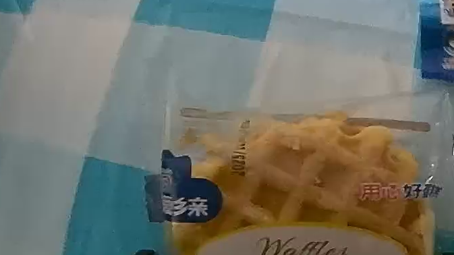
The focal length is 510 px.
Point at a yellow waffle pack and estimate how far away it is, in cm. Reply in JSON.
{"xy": [301, 221], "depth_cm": 11.8}
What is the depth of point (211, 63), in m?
0.18
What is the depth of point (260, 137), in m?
0.12
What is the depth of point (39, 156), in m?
0.18
